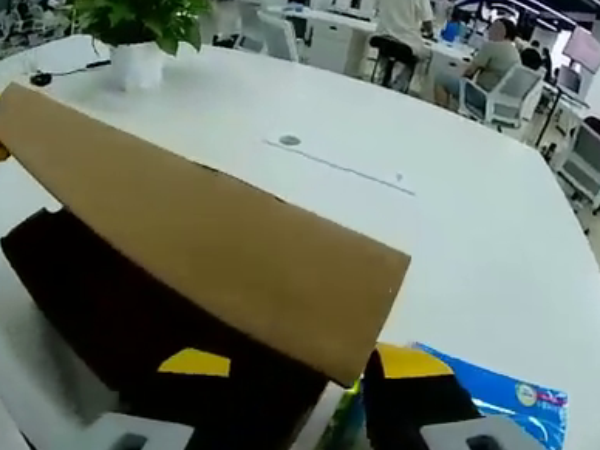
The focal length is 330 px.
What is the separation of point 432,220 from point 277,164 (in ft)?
0.867

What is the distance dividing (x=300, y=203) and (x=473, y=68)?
2509 millimetres

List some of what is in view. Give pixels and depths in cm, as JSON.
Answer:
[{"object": "lid", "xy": [206, 226], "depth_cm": 9.8}]

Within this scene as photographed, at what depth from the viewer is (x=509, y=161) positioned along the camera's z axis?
2.447 feet

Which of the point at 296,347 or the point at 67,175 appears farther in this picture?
the point at 67,175

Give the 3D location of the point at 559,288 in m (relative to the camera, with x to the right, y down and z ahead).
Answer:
(0.423, 0.113, 0.403)

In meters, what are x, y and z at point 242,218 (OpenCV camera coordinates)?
(-0.018, -0.002, 0.099)

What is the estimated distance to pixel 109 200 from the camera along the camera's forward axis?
0.350ft

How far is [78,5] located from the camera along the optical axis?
497 millimetres

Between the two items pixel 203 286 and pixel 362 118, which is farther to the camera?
pixel 362 118

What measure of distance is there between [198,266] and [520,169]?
90.2 centimetres

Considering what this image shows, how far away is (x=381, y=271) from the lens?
0.088 metres

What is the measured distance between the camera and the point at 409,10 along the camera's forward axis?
199.7cm

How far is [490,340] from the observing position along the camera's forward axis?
32.3 centimetres

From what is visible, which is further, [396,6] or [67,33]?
[67,33]

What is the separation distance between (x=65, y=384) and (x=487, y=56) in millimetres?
2910

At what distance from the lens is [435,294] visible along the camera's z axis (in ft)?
1.212

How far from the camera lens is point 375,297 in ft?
0.277
